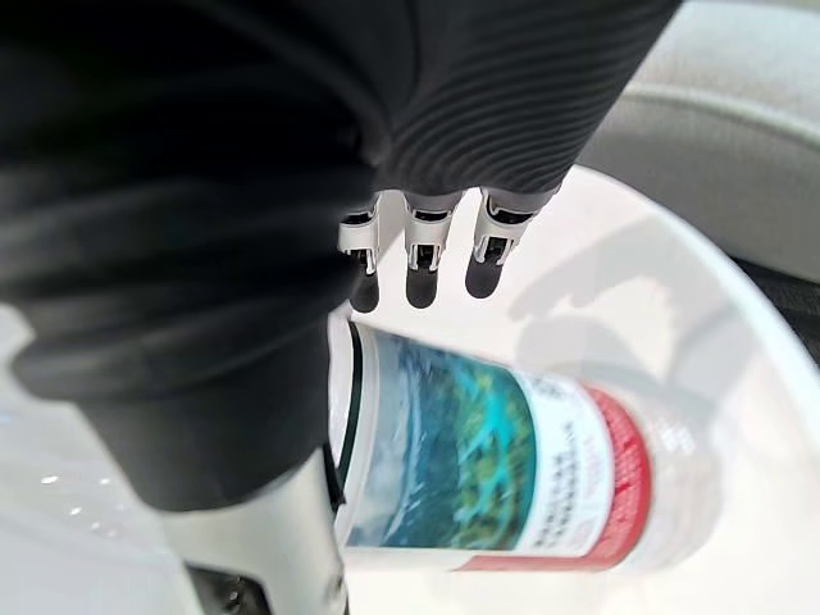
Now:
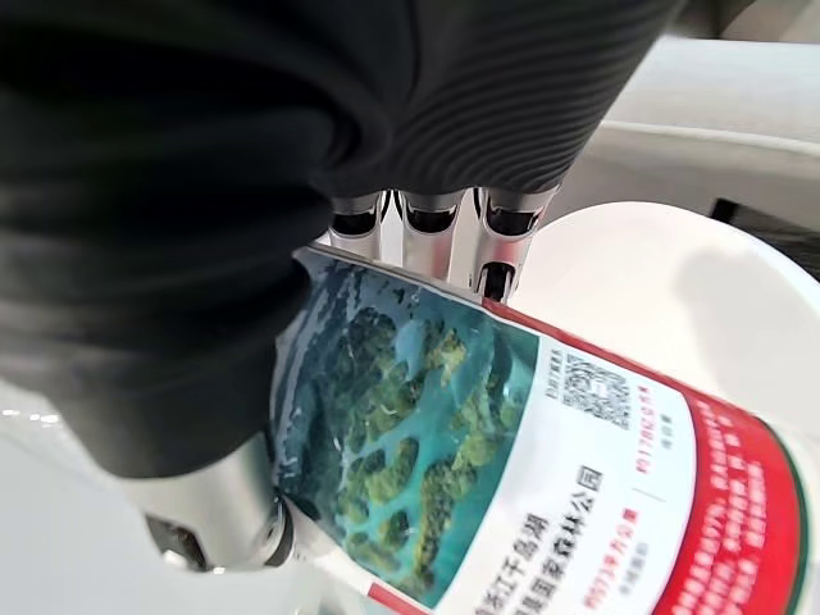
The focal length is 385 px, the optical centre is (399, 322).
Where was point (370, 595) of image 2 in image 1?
moved
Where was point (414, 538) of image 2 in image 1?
moved
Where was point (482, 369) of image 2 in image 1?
moved
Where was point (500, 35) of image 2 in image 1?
on the gripper
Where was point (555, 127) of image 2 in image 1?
on the gripper
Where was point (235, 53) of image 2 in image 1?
on the gripper
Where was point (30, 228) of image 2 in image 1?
on the gripper
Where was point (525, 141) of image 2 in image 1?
on the gripper
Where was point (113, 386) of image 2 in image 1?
on the gripper
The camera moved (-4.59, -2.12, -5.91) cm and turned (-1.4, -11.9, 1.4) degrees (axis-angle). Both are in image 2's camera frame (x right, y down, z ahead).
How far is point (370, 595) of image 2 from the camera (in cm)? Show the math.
Match in image 1: it moved, so can't triangulate
Depth ≈ 7.5 cm
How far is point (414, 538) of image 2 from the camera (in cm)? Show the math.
Match in image 1: it moved, so can't triangulate
Depth ≈ 7.1 cm
